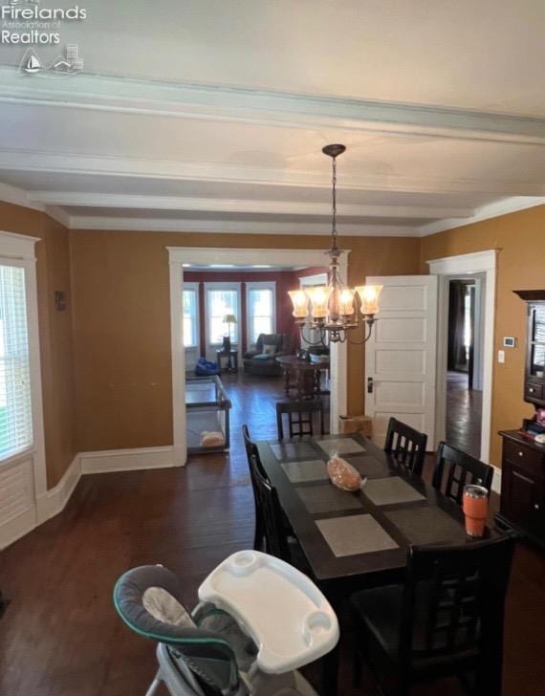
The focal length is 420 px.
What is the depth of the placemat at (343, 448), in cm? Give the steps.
Edges: (315, 441), (365, 450)
Actual span ≈ 38.4 cm
Apparent span = √((365 − 315)² + (450 − 441)²) = 51 px
Depth = focal length × actual span ÷ apparent span = 420 × 38.4 ÷ 51 = 316.2 cm
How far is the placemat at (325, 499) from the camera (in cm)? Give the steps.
Edges: (303, 503), (357, 497)
Actual span ≈ 30.6 cm
Apparent span = √((357 − 303)² + (503 − 497)²) = 54 px
Depth = focal length × actual span ÷ apparent span = 420 × 30.6 ÷ 54 = 238.0 cm
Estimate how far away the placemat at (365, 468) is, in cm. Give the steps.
Edges: (344, 458), (390, 474)
Actual span ≈ 32.8 cm
Apparent span = √((390 − 344)² + (474 − 458)²) = 49 px
Depth = focal length × actual span ÷ apparent span = 420 × 32.8 ÷ 49 = 281.1 cm
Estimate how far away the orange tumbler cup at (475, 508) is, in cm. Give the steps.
Edges: (476, 485), (475, 537)
Actual span ≈ 24.1 cm
Apparent span = √((476 − 475)² + (537 − 485)²) = 52 px
Depth = focal length × actual span ÷ apparent span = 420 × 24.1 ÷ 52 = 194.7 cm
